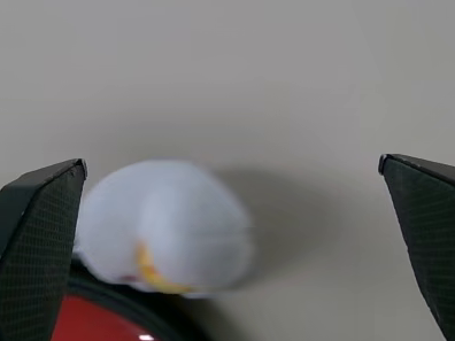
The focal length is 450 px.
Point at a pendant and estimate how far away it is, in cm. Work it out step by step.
Pixel: (162, 227)
Edges: (159, 292), (175, 159)
Span in pixels = sqrt((175 - 159)**2 + (292 - 159)**2) = 134 px
Actual span ~ 5.1 cm
Distance = focal length * actual span / span in pixels = 450 * 5.1 / 134 = 17.1 cm
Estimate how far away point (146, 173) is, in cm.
17.8
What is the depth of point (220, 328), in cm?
18.3
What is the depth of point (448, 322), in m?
0.079
